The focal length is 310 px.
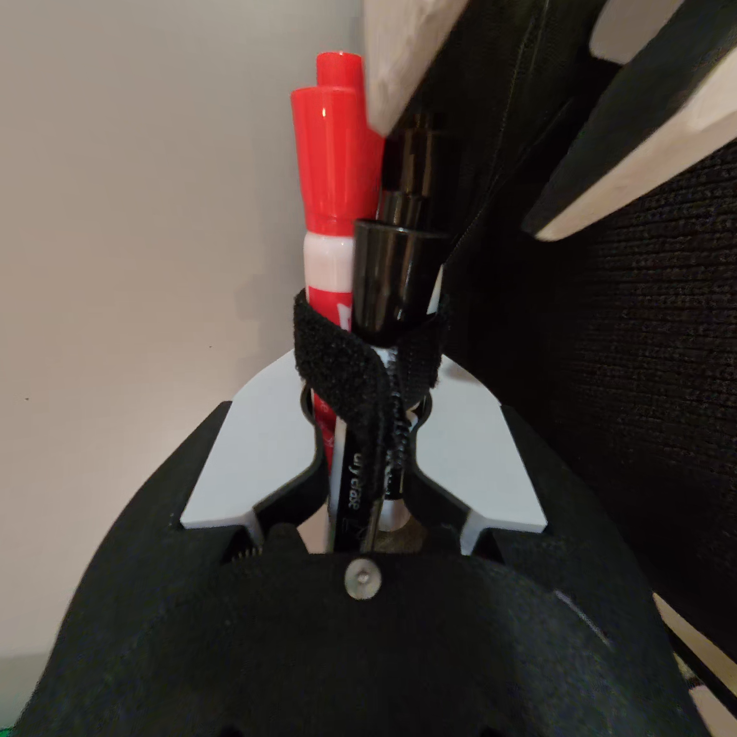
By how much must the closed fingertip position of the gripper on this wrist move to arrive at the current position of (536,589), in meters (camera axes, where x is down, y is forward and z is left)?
(0.044, -0.096, -0.028)

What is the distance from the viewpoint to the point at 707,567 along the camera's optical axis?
0.14 m

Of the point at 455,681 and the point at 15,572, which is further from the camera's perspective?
the point at 15,572

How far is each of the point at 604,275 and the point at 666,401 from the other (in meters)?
0.07

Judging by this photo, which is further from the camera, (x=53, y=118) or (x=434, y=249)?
(x=53, y=118)

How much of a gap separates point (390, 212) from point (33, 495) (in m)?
0.25

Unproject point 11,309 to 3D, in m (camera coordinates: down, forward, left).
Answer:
(-0.026, 0.139, 0.161)

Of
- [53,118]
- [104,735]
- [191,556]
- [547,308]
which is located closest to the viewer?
[104,735]

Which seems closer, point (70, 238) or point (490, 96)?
point (70, 238)

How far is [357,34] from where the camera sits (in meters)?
0.13

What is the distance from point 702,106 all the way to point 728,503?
0.17 metres

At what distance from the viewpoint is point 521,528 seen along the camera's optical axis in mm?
62

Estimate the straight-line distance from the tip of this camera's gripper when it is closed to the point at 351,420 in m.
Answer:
0.08

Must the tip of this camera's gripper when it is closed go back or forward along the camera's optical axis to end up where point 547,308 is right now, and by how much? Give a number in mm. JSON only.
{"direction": "forward", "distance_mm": 35}

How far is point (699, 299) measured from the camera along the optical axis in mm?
125

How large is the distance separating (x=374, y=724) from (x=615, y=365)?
0.572 feet

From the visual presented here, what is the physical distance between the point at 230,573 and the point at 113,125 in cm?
16.9

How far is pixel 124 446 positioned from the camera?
176 mm

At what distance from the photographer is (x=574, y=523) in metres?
0.06

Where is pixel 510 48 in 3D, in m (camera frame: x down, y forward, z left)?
(-0.200, 0.193, -0.089)

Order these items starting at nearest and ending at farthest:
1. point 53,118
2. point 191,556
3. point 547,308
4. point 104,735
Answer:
point 104,735, point 191,556, point 53,118, point 547,308

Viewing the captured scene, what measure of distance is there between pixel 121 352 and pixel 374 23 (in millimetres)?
176

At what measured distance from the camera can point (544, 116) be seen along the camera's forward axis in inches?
8.13

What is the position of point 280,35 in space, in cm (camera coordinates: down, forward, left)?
(-13.4, 12.4, 3.5)

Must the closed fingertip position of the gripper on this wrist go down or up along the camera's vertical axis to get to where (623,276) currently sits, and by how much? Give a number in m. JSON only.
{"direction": "up", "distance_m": 0.035}

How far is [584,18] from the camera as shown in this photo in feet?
0.64

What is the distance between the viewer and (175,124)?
0.13m
